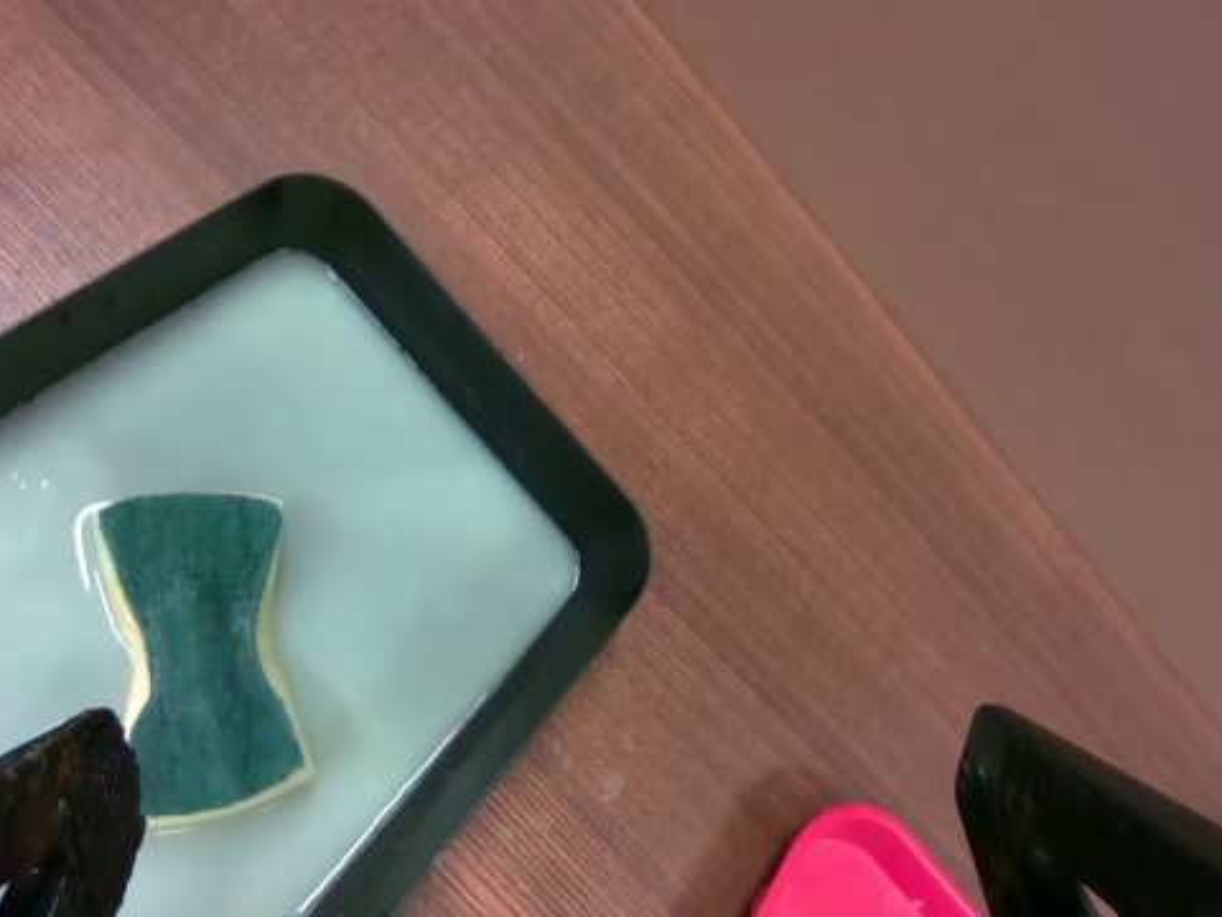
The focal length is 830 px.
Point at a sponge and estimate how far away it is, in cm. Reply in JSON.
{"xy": [197, 661], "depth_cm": 22.7}
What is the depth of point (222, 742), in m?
0.223
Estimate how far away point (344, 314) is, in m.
0.310
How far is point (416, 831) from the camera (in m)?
0.255
